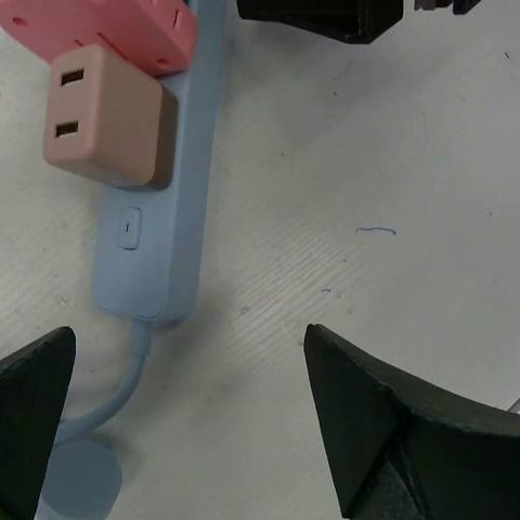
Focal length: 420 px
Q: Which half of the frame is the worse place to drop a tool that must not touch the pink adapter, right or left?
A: Left.
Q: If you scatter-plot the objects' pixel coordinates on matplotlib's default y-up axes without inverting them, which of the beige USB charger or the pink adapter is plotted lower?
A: The pink adapter.
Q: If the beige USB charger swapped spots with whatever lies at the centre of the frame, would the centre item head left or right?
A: Left.
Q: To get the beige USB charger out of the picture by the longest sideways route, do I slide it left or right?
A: Right.
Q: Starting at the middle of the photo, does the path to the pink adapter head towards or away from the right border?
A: Away from.
